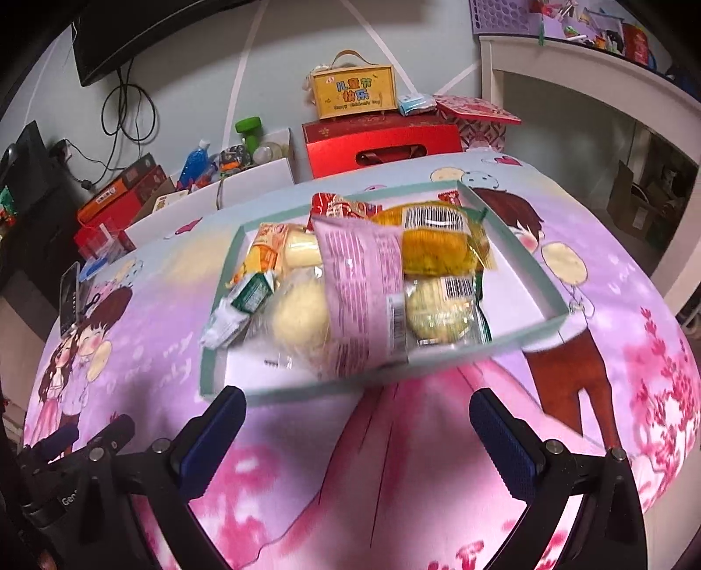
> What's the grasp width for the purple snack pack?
4.6 cm
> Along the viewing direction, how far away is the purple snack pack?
14.9 cm
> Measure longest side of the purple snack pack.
9.0 cm
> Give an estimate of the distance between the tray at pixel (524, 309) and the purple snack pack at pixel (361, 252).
15.6 cm
